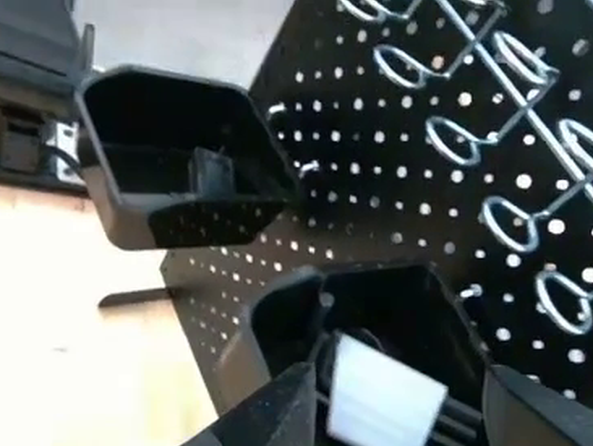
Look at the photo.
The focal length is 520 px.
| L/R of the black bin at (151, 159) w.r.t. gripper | Left |
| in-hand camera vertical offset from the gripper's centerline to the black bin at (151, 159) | Up 1.5 cm |
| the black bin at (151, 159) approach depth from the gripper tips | 27.7 cm |
